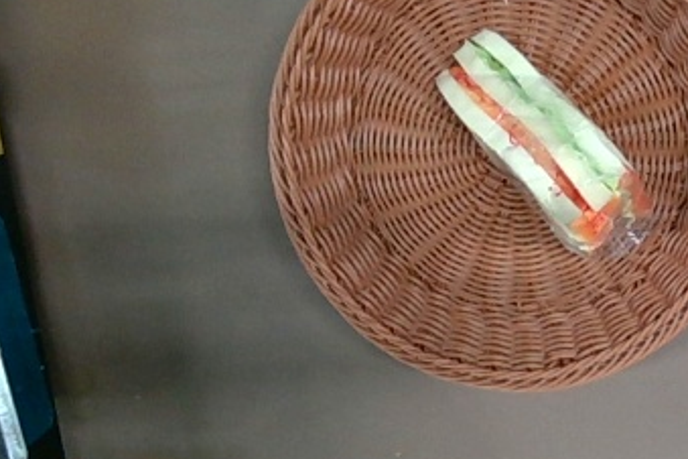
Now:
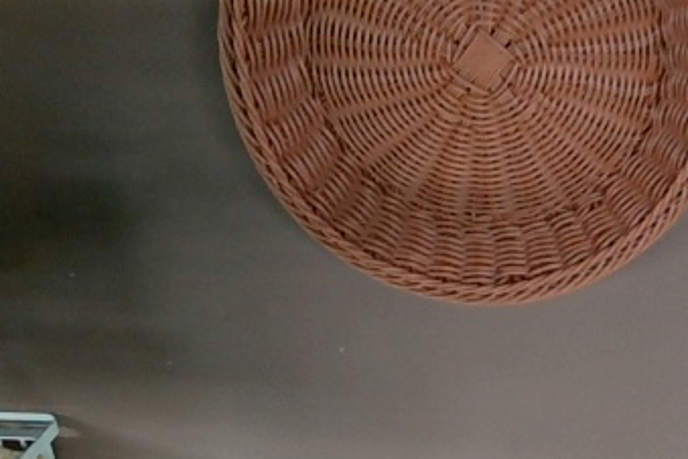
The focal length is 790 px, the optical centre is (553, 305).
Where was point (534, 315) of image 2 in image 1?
[588, 404]
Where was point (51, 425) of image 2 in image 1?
out of view
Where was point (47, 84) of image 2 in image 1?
[118, 215]
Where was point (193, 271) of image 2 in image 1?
[251, 384]
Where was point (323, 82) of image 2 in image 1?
[368, 188]
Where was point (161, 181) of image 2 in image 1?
[220, 298]
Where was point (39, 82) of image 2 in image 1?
[111, 214]
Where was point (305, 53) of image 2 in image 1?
[350, 163]
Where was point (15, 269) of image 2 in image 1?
[85, 395]
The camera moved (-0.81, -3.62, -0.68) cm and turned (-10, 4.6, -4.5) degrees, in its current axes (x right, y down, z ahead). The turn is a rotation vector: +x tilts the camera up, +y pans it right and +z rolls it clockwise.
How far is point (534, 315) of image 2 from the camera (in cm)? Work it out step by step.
In image 1: (588, 404)
Lens distortion: small
Corrected for the turn = (588, 404) rotated by (10, -4.6, 4.5) degrees = (522, 266)
Parallax in y = 266 − 315 = -49 px
Pixels from centre = 266 − 305 = -39 px
Depth = (focal length × move down − pixels from centre × move ahead) ÷ parallax = (790 × (-3.62) − (-39) × (-0.68)) ÷ (-49) = (-2859.8 − 26.52) ÷ (-49) = -2886.32 ÷ (-49) = 58.9 cm
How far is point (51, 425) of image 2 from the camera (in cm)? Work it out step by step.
In image 1: out of view, so can't triangulate
Depth by eye ≈ 61.9 cm
